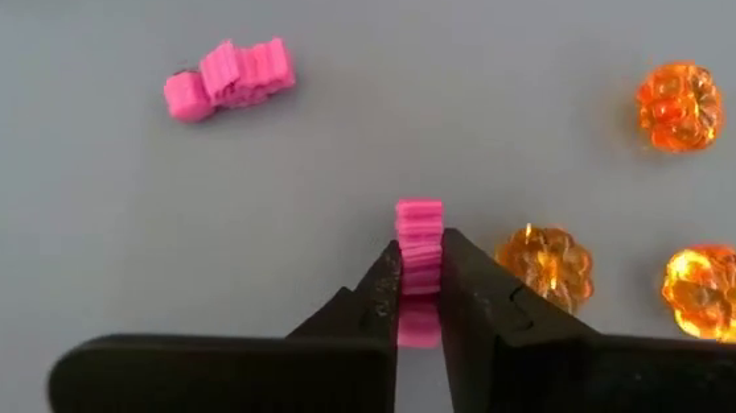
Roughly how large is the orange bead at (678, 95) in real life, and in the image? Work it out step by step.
Real span ≈ 2.3 cm
Opposite edges: (674, 62), (685, 151)
Span in pixels = sqrt((685 - 674)^2 + (151 - 62)^2) = 90 px
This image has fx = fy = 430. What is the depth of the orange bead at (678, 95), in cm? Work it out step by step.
Distance = focal length * real span / span in pixels = 430 * 2.3 / 90 = 11.0 cm
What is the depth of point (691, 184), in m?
0.114
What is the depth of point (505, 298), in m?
0.070
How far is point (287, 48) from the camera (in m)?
0.122
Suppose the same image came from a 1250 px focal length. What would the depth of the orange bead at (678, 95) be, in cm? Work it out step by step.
Distance = focal length * real span / span in pixels = 1250 * 2.3 / 90 = 31.9 cm
